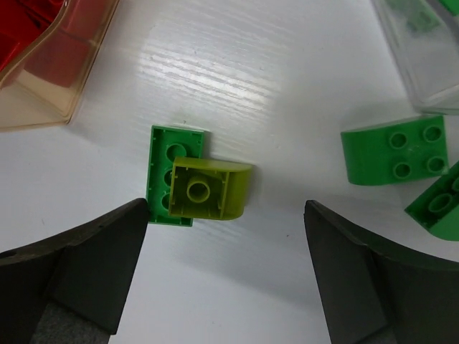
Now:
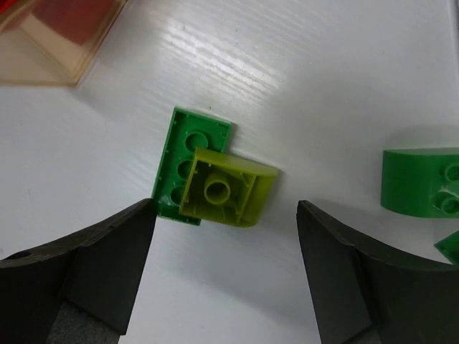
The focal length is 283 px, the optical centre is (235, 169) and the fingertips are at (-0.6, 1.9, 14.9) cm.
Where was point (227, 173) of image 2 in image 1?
[204, 174]
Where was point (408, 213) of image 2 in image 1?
[371, 184]
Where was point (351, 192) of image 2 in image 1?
[320, 174]
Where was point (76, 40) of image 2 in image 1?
[63, 84]
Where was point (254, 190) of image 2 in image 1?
[231, 185]
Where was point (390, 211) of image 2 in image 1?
[357, 185]
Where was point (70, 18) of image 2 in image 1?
[56, 67]
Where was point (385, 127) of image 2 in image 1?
[338, 112]
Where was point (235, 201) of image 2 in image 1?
[218, 198]
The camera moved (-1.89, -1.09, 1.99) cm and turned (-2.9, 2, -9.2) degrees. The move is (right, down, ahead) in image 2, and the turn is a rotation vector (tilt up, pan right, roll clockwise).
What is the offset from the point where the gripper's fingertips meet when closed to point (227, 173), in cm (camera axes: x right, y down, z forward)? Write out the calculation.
Same point in image 1: (204, 174)
Lens distortion: small
Without the rotation = (204, 174) rotated by (2.9, -2, 9.2) degrees = (195, 154)
Shift in x = 195 − 227 = -32 px
Pixels from centre = 195 − 235 = -40 px
Depth = (focal length × move right − pixels from centre × move ahead) / shift = (283 × (-1.89) − (-40) × 1.99) / (-32) = (-534.87 − (-79.6)) / (-32) = -455.27 / (-32) = 14.2 cm
Right of the camera = (x − centre x) × depth / focal length = (227 − 235) × 14.2 / 283 = -0.4 cm
Down from the camera = (y − centre y) × depth / focal length = (173 − 169) × 14.2 / 283 = 0.2 cm
From the fingertips = (right, down, depth) − fingertips = (-0.4, 0.2, 14.2) − (-0.6, 1.9, 14.9) = (0.2, -1.7, -0.7) cm
If I closed now, would that point be between the fingertips? maybe
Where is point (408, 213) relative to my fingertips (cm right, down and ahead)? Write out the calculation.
Same point in image 1: (371, 184)
Lens distortion: small
Without the rotation = (371, 184) rotated by (2.9, -2, 9.2) degrees = (356, 190)
Shift in x = 356 − 408 = -52 px
Pixels from centre = 356 − 235 = 121 px
Depth = (focal length × move right − pixels from centre × move ahead) / shift = (283 × (-1.89) − 121 × 1.99) / (-52) = (-534.87 − 240.79) / (-52) = -775.66 / (-52) = 14.9 cm
Right of the camera = (x − centre x) × depth / focal length = (408 − 235) × 14.9 / 283 = 9.1 cm
Down from the camera = (y − centre y) × depth / focal length = (213 − 169) × 14.9 / 283 = 2.3 cm
From the fingertips = (right, down, depth) − fingertips = (9.1, 2.3, 14.9) − (-0.6, 1.9, 14.9) = (9.7, 0.4, 0.0) cm
If I closed now, would that point be between the fingertips? no
